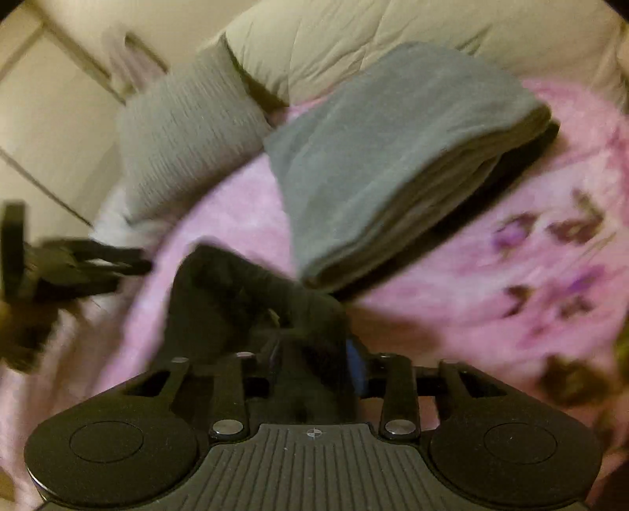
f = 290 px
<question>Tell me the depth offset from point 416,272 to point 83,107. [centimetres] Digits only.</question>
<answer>115.0</answer>
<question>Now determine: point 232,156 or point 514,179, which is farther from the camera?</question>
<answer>point 232,156</answer>
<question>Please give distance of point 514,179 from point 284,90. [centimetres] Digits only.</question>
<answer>59.3</answer>
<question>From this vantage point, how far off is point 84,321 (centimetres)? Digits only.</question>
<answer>58.5</answer>
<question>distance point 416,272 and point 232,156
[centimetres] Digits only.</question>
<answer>56.2</answer>
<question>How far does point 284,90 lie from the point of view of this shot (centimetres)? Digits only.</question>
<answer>65.5</answer>
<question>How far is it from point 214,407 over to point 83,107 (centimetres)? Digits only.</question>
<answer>243.1</answer>
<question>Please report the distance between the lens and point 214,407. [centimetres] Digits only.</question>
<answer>6.5</answer>
